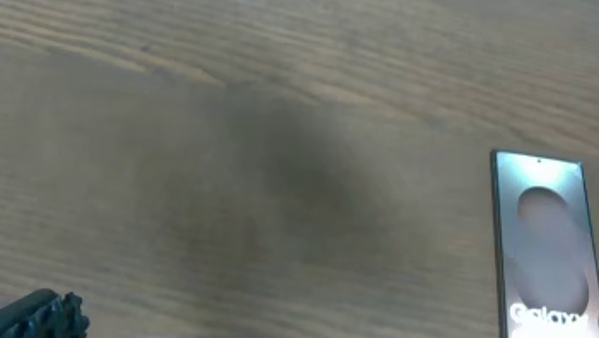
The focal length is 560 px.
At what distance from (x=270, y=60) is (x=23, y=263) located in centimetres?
22.7

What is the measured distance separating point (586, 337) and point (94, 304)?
32.6 centimetres

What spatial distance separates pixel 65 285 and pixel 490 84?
0.363m

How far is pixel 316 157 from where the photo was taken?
419 mm

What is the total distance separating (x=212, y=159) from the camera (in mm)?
407

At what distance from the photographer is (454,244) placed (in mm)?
404

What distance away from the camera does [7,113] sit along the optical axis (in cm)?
40.2

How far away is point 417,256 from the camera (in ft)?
1.299

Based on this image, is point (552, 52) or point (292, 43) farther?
point (552, 52)

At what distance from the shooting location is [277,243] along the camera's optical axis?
387mm

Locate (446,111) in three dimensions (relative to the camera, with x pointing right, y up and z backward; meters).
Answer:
(0.123, 0.048, -0.455)

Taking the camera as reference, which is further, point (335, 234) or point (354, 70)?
point (354, 70)

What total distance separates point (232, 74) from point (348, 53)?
0.330ft

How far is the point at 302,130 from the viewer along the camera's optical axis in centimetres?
42.8

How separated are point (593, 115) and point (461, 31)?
14.0cm

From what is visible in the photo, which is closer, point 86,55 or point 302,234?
point 302,234

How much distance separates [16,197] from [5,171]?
21mm

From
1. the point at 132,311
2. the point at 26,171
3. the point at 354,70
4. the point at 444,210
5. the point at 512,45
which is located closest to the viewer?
the point at 132,311

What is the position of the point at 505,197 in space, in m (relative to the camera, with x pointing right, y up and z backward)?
(0.160, -0.022, -0.420)

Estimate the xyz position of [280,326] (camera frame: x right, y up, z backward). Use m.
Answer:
(-0.011, -0.100, -0.363)

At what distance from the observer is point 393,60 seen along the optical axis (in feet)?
1.544

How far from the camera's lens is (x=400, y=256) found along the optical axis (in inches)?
15.53

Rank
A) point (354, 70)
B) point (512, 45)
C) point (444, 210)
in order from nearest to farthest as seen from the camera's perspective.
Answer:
point (444, 210)
point (354, 70)
point (512, 45)
